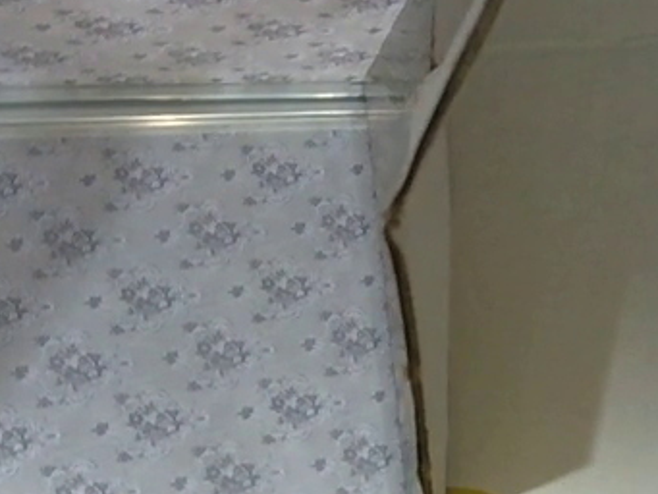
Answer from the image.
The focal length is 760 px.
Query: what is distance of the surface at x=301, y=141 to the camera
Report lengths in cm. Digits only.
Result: 78.3
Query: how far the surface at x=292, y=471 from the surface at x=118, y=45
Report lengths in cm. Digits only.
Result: 41.5
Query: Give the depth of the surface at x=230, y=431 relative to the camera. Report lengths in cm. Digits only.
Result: 72.9
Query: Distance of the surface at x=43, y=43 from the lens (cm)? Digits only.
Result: 63.4
